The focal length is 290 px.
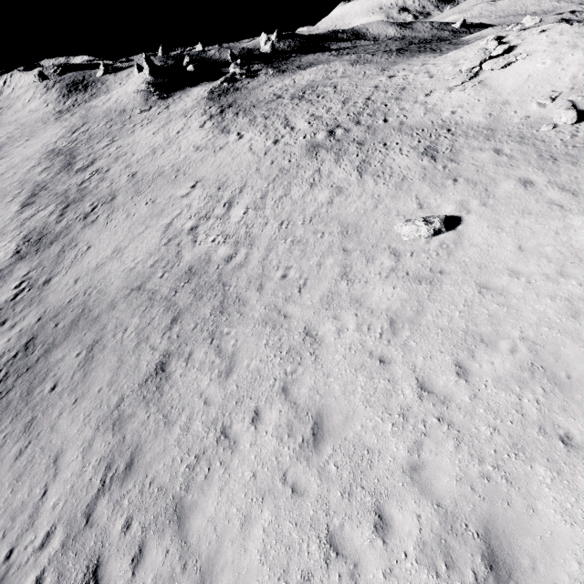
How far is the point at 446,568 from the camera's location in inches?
211

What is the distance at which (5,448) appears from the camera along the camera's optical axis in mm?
10219

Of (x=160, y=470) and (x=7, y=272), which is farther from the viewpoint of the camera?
(x=7, y=272)

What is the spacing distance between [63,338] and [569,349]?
62.2 feet

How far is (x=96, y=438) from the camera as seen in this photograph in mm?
9828

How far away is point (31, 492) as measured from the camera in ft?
29.3

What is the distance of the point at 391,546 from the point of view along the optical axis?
5809 millimetres

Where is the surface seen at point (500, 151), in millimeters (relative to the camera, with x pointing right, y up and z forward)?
(10181, 6884, 14258)

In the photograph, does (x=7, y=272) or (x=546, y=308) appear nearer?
(x=546, y=308)

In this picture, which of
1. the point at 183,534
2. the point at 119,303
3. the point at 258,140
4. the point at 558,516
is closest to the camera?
the point at 558,516

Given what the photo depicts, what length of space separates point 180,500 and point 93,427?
15.2ft

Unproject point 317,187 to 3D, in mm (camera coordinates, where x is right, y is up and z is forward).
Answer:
(1496, 6228, 17406)

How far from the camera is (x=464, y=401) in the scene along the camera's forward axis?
722cm

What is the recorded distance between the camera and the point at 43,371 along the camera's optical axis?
12547 mm

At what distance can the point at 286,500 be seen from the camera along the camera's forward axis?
7020mm

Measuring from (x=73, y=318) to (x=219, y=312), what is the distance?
26.6 feet

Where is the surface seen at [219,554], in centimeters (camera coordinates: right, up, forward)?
(-167, -603, 671)

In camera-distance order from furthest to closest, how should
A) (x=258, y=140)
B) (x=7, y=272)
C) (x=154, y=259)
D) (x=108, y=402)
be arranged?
(x=258, y=140), (x=7, y=272), (x=154, y=259), (x=108, y=402)

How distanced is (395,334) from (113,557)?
955 centimetres

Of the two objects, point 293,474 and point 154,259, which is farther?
point 154,259

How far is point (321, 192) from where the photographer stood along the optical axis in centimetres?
1694

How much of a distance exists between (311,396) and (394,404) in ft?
7.76

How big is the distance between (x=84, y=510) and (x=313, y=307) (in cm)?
924
